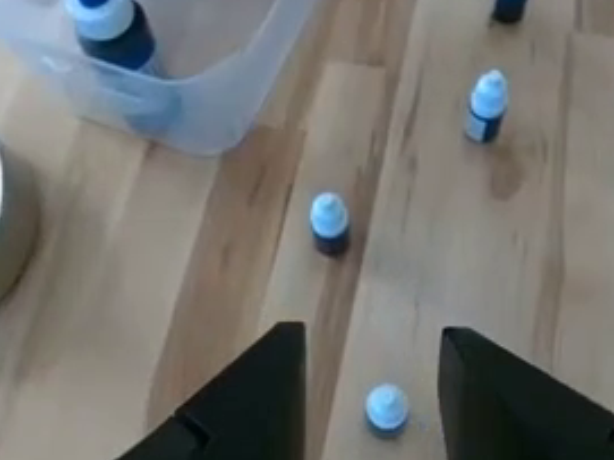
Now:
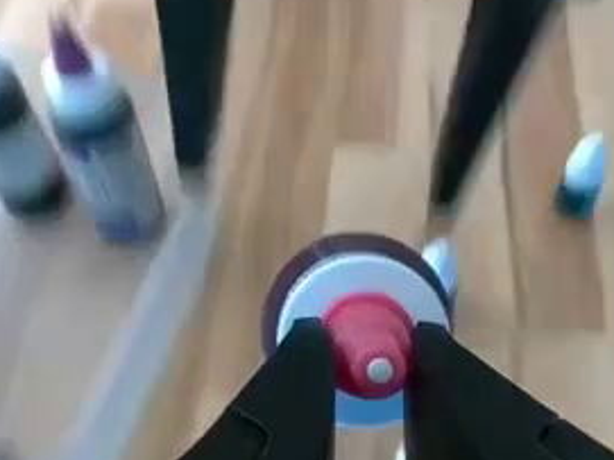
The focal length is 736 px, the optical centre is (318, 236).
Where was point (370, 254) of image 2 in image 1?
moved
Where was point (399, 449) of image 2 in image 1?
[473, 103]
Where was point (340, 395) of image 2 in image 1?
on the gripper
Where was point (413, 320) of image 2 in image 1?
moved
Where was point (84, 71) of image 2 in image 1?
out of view
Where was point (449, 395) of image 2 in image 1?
on the gripper
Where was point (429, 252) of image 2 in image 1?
out of view
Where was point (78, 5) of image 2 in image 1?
out of view
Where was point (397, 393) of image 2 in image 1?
on the gripper
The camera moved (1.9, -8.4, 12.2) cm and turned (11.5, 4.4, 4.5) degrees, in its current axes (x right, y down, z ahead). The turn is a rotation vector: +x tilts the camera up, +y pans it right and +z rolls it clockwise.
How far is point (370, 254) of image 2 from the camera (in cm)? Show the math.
Match in image 1: it moved, so can't triangulate
Depth by eye ≈ 11.8 cm
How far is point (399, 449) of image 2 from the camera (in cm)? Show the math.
Match in image 1: (473, 103)
Lens distortion: small
With the camera's turn undone = (473, 103) rotated by (-11.5, -4.4, -4.5) degrees = (408, 244)
Shift in y = 244 − 449 = -205 px
Pixels from centre = 244 − 236 = 8 px
Depth = (focal length × move down − pixels from centre × move ahead) / shift = (736 × (-8.4) − 8 × 12.2) / (-205) = (-6182.4 − 97.6) / (-205) = -6280 / (-205) = 30.6 cm
